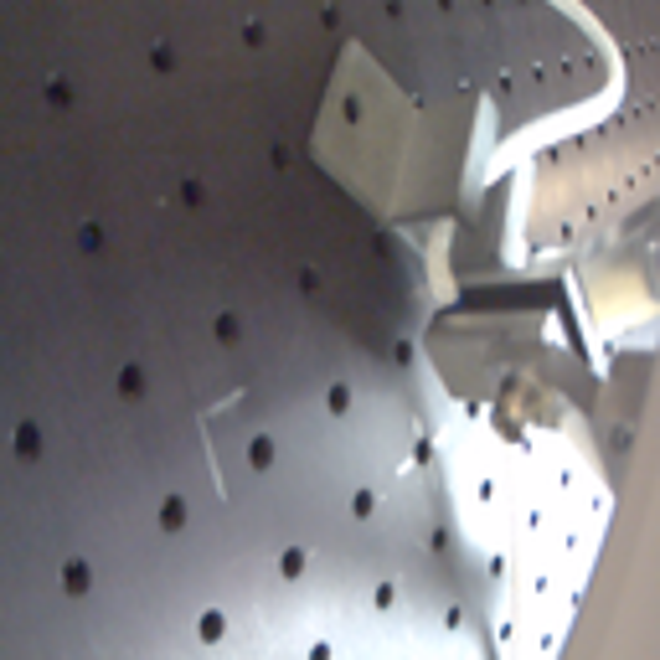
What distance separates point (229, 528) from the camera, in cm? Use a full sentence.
The camera's distance to point (229, 528) comes out to 12.5 centimetres.
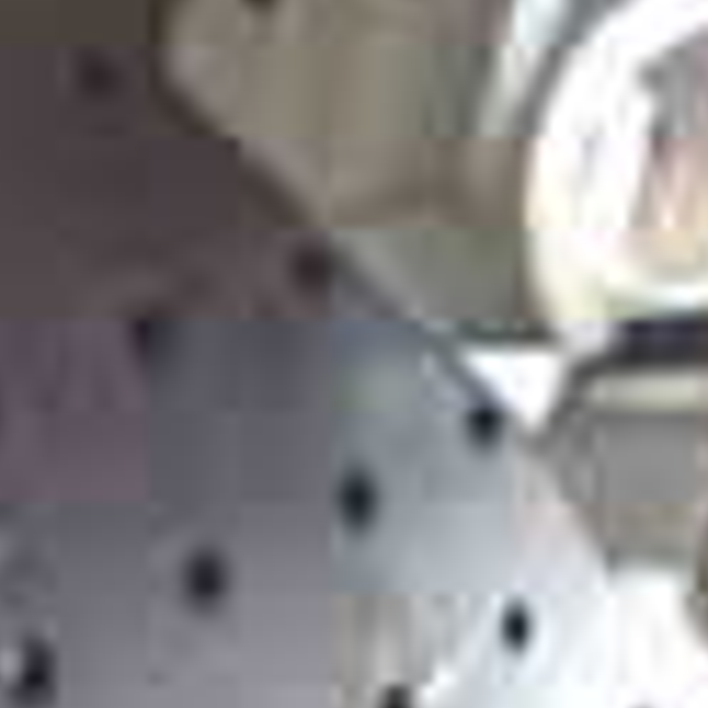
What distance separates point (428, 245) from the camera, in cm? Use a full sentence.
The camera's distance to point (428, 245) comes out to 15.5 centimetres.
